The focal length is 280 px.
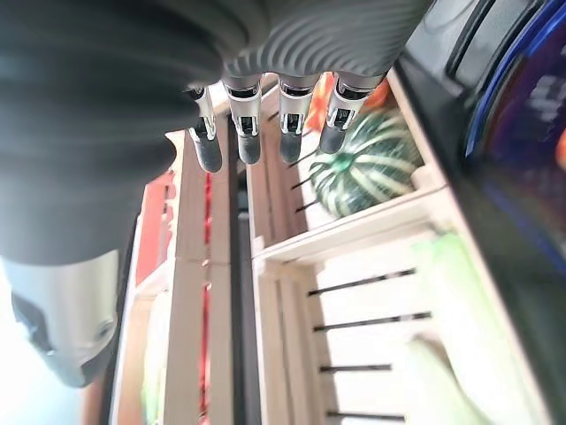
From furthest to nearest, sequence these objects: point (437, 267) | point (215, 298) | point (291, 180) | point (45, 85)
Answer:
point (291, 180), point (215, 298), point (437, 267), point (45, 85)

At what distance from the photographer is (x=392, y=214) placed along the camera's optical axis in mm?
466

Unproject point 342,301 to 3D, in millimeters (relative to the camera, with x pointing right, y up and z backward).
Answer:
(161, -167, -620)

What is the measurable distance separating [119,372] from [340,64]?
3.048 ft

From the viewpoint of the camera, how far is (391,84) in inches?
21.71

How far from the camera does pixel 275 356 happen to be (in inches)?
22.10

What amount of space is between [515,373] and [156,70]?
46.8 centimetres

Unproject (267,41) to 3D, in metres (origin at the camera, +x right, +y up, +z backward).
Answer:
(-0.001, 0.047, -0.072)

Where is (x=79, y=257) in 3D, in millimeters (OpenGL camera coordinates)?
(-45, -7, -67)

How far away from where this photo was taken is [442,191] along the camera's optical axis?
425 millimetres

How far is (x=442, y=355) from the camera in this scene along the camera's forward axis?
0.471m

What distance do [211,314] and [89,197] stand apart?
546 millimetres

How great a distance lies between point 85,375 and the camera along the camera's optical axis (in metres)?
0.084

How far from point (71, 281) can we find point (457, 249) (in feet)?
1.560

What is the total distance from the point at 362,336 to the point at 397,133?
39.7cm

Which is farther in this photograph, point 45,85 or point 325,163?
point 325,163

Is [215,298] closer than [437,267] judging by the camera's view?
No

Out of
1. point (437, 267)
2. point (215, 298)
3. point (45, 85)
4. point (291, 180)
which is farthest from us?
point (291, 180)

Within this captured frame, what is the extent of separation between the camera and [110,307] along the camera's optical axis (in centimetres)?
8.1

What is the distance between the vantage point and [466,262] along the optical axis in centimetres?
40.4

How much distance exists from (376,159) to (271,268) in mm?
313

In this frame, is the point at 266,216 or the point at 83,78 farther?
the point at 266,216

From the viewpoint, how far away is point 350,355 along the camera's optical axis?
57.6 cm
